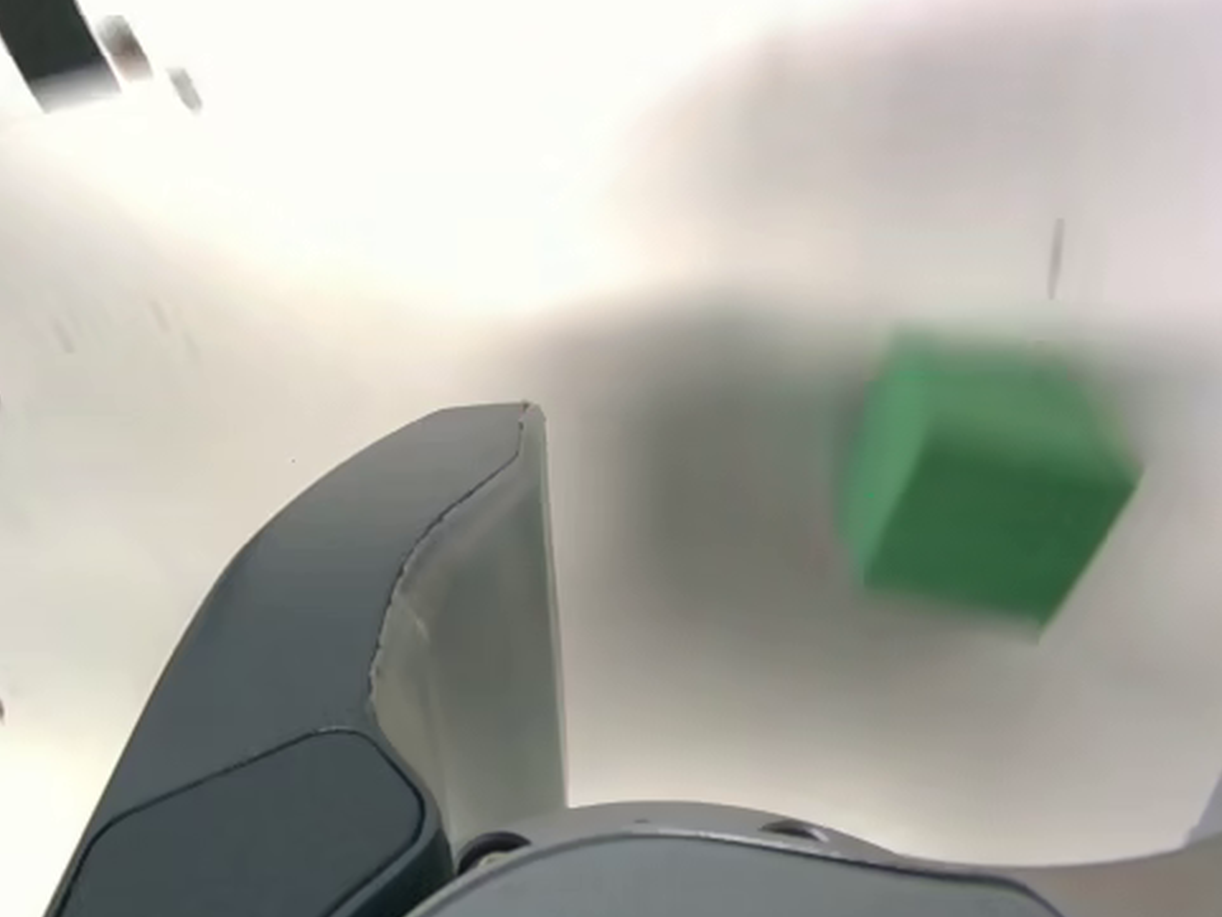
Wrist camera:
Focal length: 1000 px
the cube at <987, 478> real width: 5.5 cm
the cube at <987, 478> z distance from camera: 18.3 cm
